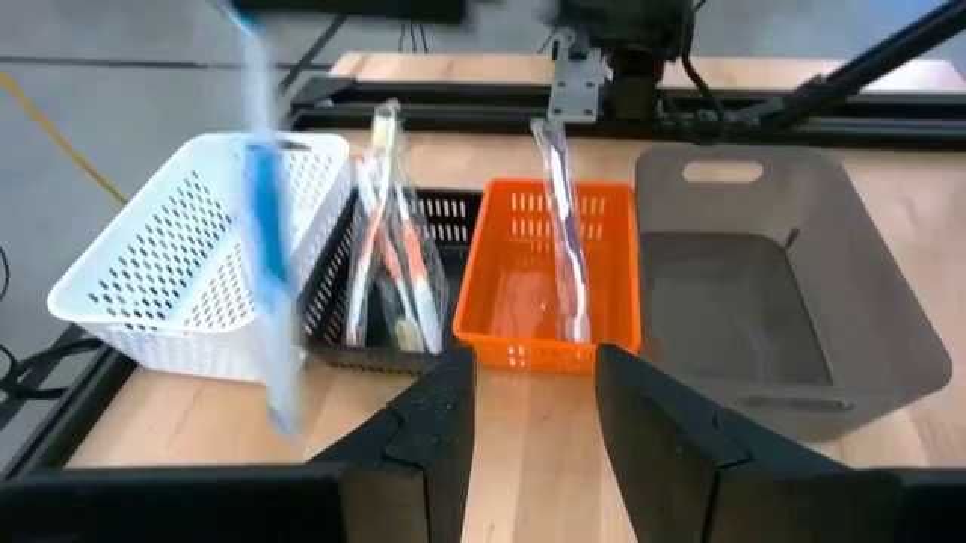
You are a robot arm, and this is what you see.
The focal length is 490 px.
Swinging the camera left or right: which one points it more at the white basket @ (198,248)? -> left
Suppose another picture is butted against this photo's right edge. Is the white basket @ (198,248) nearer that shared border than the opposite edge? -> no
